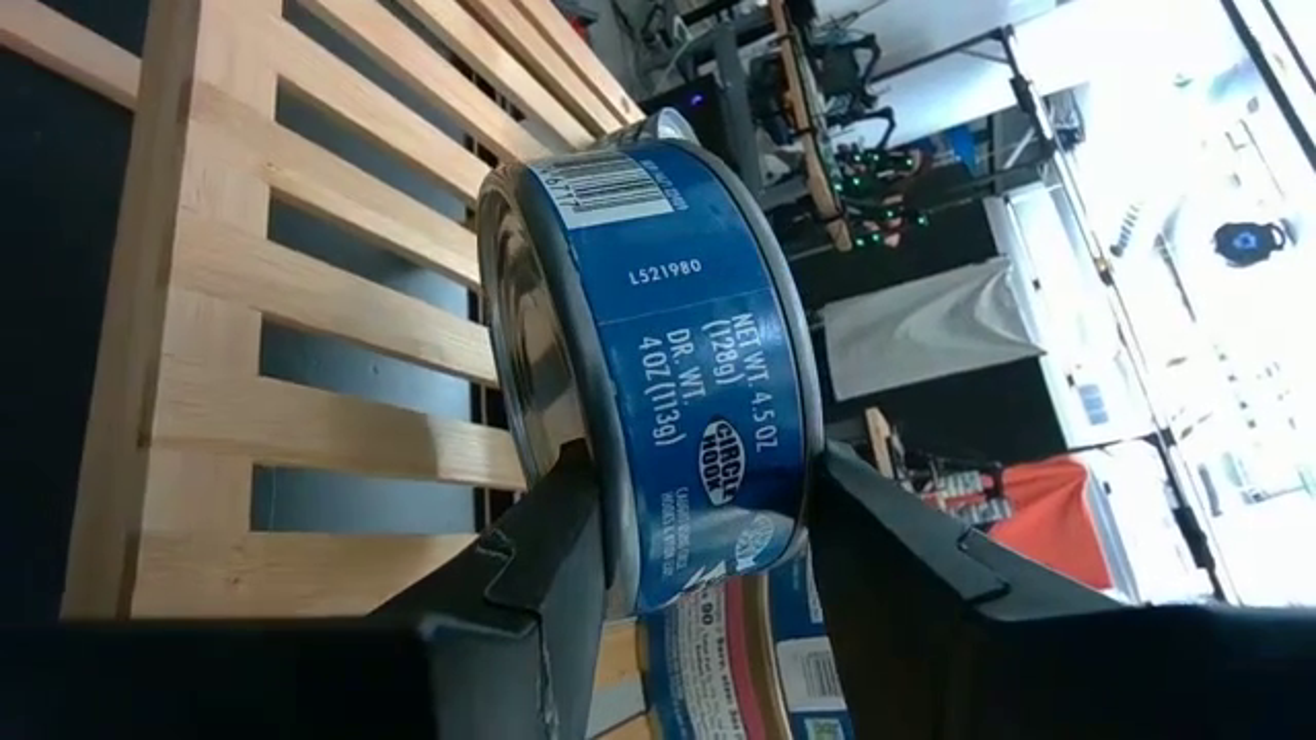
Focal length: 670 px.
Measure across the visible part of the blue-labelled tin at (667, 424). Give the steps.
True size ≈ 6.8 cm
Edges: (612, 151), (699, 584)
Apparent size = √((699 − 612)² + (584 − 151)²) = 442 px
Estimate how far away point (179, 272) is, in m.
0.109
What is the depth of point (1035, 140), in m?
4.177
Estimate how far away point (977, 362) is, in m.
4.309
